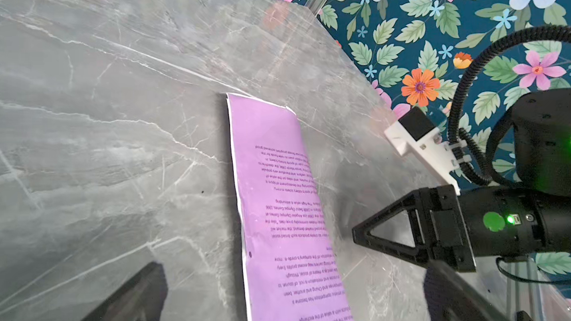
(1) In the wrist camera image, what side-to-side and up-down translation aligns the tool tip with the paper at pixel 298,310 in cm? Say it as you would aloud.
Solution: Left by zero centimetres, then down by fifteen centimetres.
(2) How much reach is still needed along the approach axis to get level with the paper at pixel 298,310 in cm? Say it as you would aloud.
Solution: Seven centimetres.
